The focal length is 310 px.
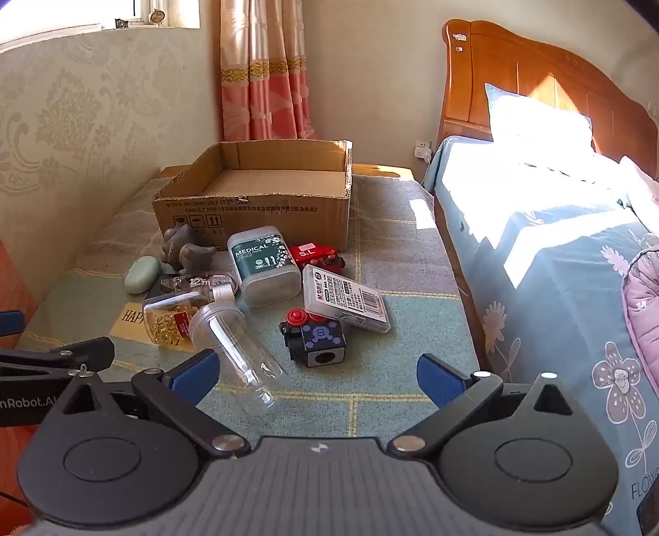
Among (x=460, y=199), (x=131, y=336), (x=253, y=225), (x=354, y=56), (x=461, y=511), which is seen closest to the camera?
(x=461, y=511)

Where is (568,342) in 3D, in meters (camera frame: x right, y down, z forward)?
(0.485, 0.115, 0.445)

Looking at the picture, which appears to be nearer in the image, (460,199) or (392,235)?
(392,235)

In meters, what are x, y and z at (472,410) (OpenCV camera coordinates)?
(0.038, 0.032, 0.066)

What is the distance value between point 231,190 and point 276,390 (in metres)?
0.365

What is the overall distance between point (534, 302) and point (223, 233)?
2.174 ft

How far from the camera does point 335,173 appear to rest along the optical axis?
21.54 inches

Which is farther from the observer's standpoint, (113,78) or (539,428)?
(113,78)

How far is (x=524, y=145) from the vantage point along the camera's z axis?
1.058 meters

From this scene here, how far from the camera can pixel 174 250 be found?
33.2 cm

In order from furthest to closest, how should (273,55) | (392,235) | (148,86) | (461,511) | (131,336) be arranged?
1. (273,55)
2. (148,86)
3. (392,235)
4. (131,336)
5. (461,511)

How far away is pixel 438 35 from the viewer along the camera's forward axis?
105.0 cm

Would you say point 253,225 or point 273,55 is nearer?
point 253,225

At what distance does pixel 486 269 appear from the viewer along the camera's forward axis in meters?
0.837

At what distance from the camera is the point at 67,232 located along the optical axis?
36.6 centimetres

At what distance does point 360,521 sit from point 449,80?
60.86 inches

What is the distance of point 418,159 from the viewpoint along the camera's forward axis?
1539 millimetres

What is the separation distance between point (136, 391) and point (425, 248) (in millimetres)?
391

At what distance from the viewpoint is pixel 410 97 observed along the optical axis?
1.310 meters

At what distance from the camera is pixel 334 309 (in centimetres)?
27.2

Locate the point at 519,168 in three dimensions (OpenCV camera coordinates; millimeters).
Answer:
(815, -466, 991)

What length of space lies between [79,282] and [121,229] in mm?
120

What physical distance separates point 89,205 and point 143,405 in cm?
51.7
